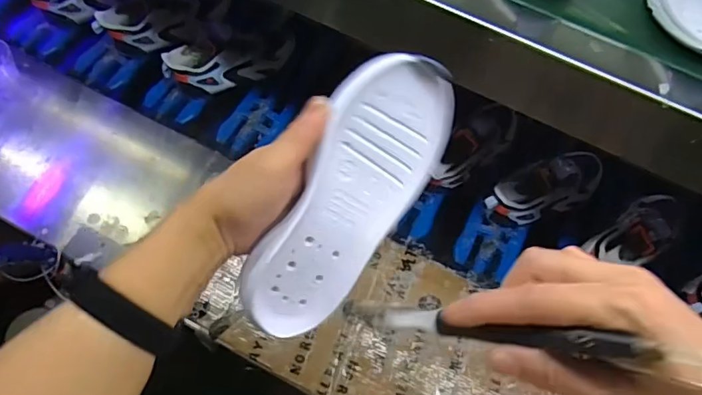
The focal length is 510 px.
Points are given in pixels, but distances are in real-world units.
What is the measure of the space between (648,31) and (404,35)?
415 mm

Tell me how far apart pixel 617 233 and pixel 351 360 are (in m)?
0.39

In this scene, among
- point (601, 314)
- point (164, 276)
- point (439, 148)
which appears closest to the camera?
point (601, 314)

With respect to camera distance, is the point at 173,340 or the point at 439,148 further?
the point at 173,340

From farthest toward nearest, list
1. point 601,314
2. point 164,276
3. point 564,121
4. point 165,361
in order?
1. point 165,361
2. point 564,121
3. point 164,276
4. point 601,314

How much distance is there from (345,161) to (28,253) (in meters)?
0.44

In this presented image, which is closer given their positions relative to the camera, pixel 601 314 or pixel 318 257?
pixel 601 314

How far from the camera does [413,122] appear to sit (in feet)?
1.19

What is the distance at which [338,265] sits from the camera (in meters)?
0.39

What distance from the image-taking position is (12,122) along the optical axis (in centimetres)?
74.0

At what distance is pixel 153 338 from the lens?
94.3 cm

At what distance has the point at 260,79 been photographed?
80.5 cm

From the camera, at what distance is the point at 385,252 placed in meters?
0.70

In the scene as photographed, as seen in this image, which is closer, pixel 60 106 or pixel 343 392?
pixel 343 392

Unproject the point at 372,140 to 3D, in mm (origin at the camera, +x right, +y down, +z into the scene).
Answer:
(15, -41, 365)

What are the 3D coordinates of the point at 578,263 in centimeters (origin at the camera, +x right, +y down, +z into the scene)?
(11.6, 3.4, 26.0)

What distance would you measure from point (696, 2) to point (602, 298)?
0.982ft

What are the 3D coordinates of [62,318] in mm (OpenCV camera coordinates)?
(-176, 73, 311)

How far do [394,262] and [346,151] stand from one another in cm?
35.7

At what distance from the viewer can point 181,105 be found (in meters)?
0.80

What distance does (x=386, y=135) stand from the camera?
366 millimetres

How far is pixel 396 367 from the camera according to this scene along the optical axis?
64.8cm

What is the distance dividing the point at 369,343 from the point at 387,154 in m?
0.36
